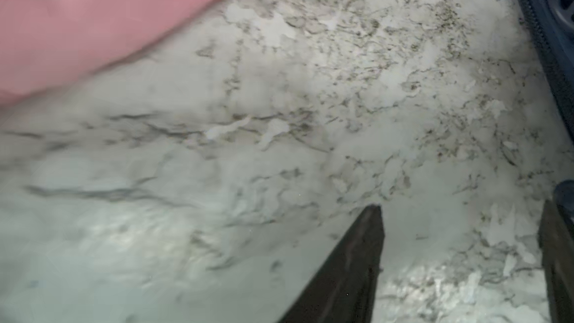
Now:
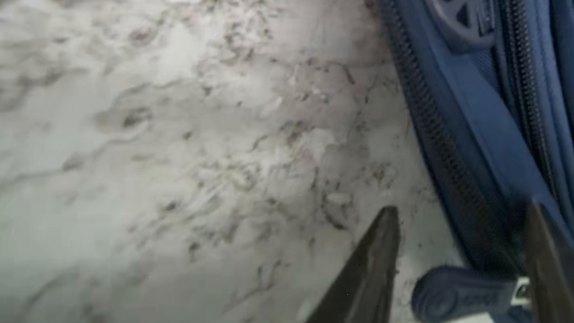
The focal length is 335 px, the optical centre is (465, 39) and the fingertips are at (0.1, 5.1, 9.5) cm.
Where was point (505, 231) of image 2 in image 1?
out of view
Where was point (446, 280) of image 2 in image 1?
out of view
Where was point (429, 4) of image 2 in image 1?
[553, 13]
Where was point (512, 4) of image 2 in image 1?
out of view
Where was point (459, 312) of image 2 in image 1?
out of view
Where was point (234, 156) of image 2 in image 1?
[454, 110]
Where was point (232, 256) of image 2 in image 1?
[457, 165]
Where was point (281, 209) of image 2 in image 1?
[478, 144]
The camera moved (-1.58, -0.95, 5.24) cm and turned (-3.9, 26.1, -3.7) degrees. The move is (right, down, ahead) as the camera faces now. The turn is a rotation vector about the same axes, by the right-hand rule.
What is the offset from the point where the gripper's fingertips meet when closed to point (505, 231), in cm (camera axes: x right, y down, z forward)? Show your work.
Same point in image 1: out of view, so can't triangulate
Depth ≈ 8.9 cm
Right of the camera ≈ 1.1 cm
Down from the camera ≈ 4.8 cm
Offset = (right, down, depth) − fingertips = (1.1, 4.8, 8.9) − (0.1, 5.1, 9.5) = (1.0, -0.3, -0.6) cm
Between the fingers? yes
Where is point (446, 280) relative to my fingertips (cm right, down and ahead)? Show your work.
Same point in image 1: out of view, so can't triangulate
Depth ≈ 7.7 cm
Right of the camera ≈ -0.4 cm
Down from the camera ≈ 5.2 cm
Offset = (right, down, depth) − fingertips = (-0.4, 5.2, 7.7) − (0.1, 5.1, 9.5) = (-0.5, 0.1, -1.8) cm
Between the fingers? yes
